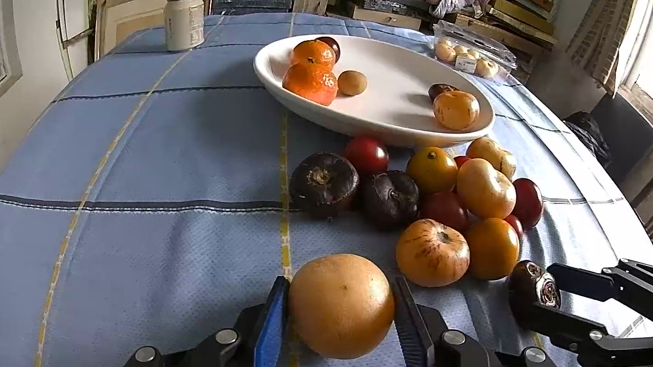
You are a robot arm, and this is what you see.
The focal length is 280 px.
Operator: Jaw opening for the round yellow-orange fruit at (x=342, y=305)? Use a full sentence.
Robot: Edge to edge, the round yellow-orange fruit at (x=342, y=305) spans 1.6 inches.
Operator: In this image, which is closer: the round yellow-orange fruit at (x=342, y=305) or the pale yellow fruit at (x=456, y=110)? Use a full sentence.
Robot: Of the round yellow-orange fruit at (x=342, y=305) and the pale yellow fruit at (x=456, y=110), the camera is closer to the round yellow-orange fruit.
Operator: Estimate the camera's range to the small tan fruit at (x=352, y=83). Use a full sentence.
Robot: The small tan fruit at (x=352, y=83) has a depth from the camera of 10.0 inches.
